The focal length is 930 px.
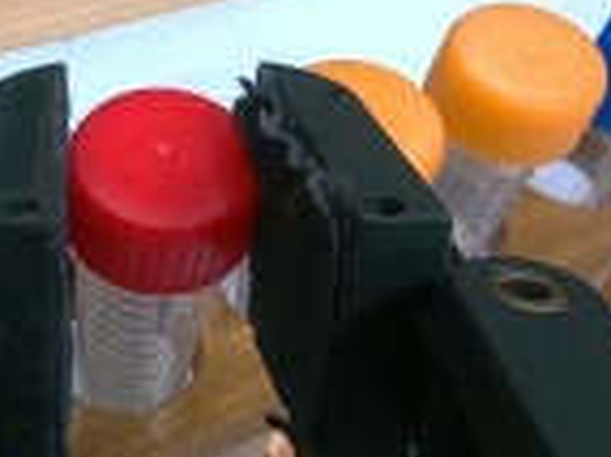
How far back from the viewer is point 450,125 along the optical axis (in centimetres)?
13.2

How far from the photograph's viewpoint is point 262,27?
1.086ft

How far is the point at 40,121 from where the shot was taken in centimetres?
8.6

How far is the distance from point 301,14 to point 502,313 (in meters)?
0.28

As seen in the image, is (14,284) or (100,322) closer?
(14,284)

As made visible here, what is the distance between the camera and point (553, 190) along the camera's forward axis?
173 millimetres

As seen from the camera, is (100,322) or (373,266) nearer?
(373,266)

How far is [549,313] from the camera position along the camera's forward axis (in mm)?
75

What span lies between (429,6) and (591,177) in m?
0.20

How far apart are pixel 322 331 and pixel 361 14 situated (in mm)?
280

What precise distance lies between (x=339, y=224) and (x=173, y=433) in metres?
0.05

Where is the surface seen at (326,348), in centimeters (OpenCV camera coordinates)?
(0.1, 1.0, 8.2)

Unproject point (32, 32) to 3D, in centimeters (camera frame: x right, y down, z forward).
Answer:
(-10.2, -7.4, 33.5)

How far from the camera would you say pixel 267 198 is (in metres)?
0.09

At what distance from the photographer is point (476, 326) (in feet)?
0.24

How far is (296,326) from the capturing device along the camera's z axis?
87mm
